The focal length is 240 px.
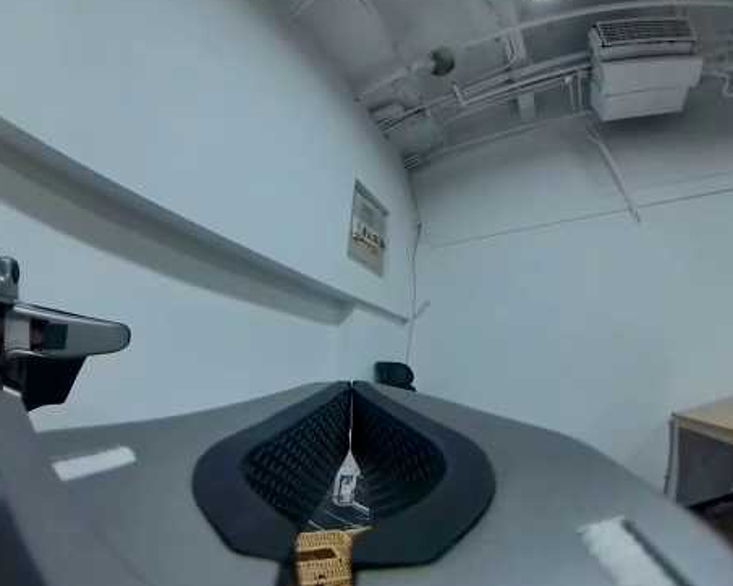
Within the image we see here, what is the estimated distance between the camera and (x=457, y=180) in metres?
1.983

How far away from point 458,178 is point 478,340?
1.395 metres

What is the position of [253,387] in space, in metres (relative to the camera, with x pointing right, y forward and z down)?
(-0.460, 0.928, 0.399)

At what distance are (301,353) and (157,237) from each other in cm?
80.3

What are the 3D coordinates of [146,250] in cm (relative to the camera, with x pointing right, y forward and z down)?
(-71.5, 61.4, -12.2)

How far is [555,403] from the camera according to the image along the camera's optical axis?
123.2 centimetres

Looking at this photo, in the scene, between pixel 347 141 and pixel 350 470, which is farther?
pixel 347 141

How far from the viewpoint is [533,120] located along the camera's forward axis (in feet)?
5.274

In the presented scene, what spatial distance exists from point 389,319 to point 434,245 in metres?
0.774

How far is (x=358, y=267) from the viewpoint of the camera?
4.415 ft

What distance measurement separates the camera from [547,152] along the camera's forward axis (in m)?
1.556

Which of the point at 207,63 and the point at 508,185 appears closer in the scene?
the point at 207,63

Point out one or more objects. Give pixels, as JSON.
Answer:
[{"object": "box", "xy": [319, 572]}]

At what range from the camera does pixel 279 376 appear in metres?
1.045

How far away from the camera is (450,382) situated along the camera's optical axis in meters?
1.637

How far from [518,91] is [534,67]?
0.786ft

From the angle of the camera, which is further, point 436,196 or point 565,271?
point 436,196

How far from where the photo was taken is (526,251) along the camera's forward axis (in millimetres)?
1560
